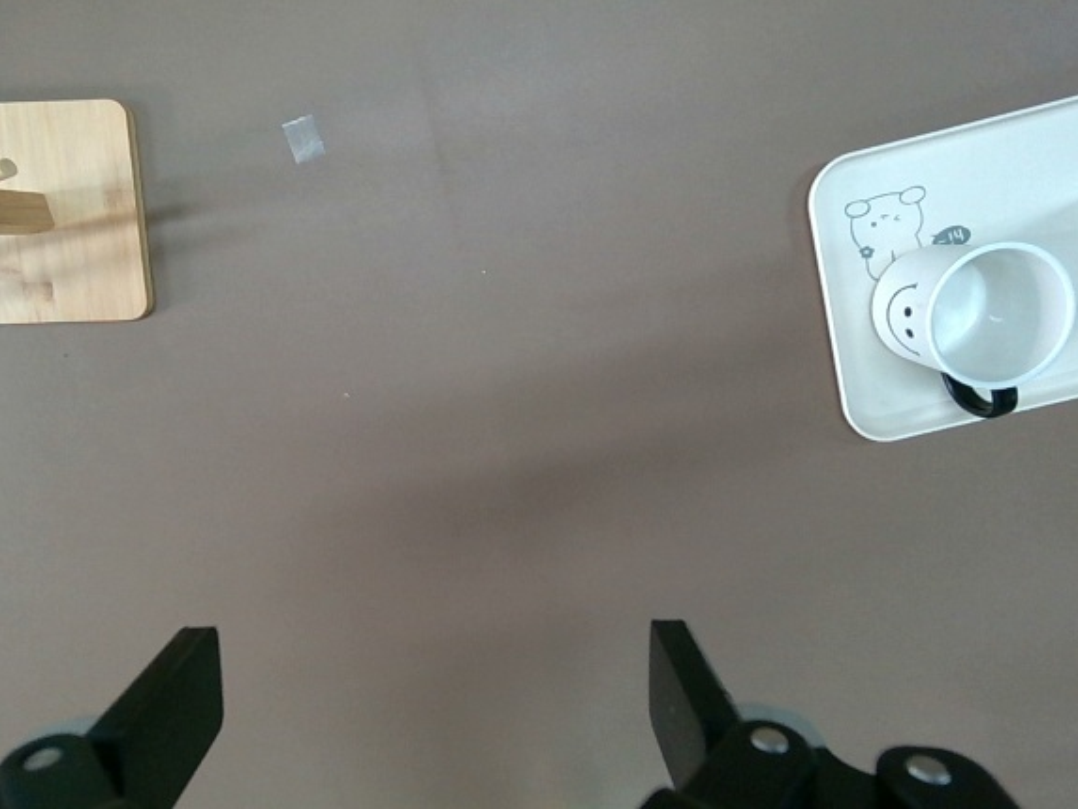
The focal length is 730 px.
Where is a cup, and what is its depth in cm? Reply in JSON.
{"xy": [979, 315], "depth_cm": 53.7}
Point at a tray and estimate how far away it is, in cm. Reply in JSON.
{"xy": [992, 179], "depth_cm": 52.6}
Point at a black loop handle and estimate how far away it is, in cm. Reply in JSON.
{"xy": [1003, 399], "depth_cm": 48.9}
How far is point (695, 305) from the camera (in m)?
0.548
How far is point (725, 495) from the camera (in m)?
0.573
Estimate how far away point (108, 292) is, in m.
0.545
